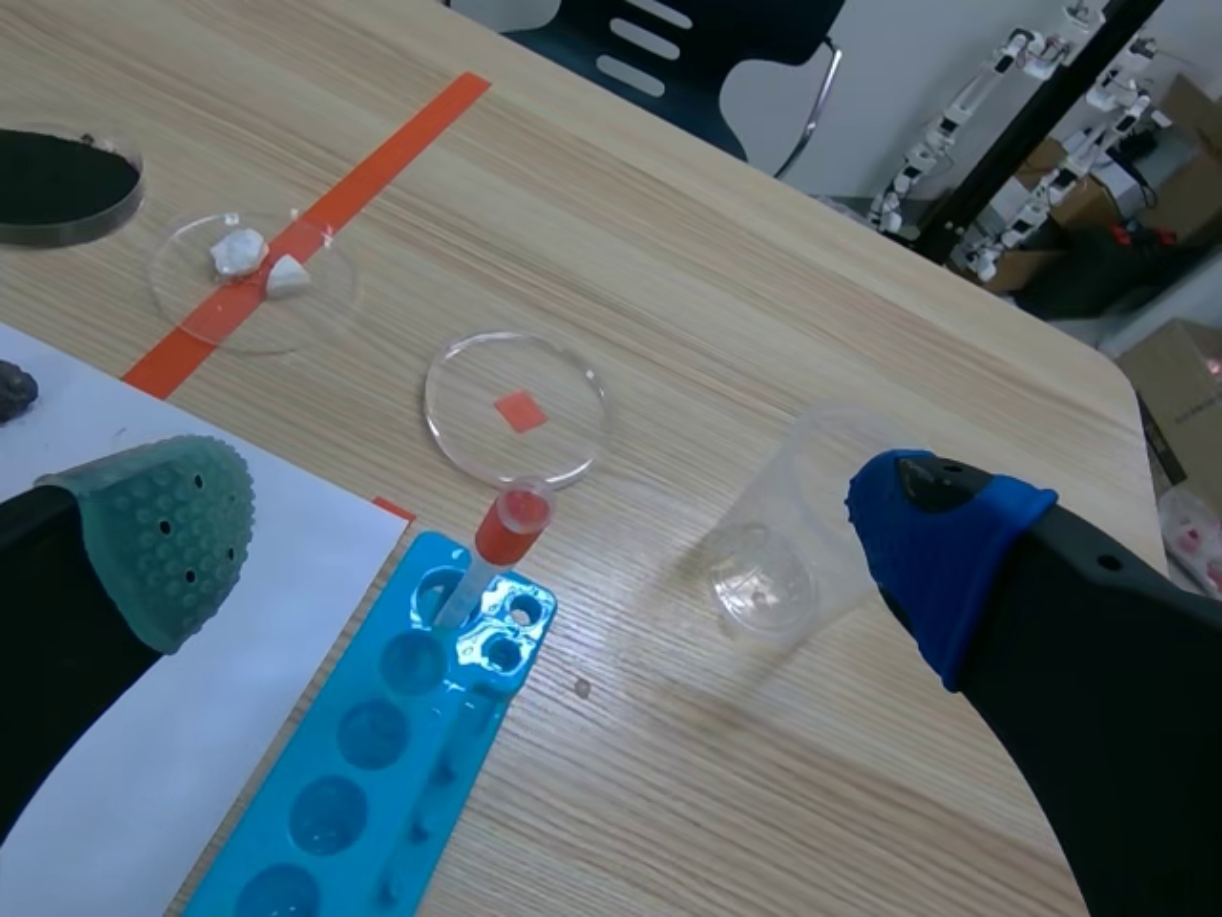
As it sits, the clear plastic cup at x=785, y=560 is 8.9 cm tall.
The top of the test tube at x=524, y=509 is 14.8 cm above the table.
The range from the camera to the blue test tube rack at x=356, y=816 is 18.5 cm.
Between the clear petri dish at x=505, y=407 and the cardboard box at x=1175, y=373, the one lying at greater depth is the cardboard box.
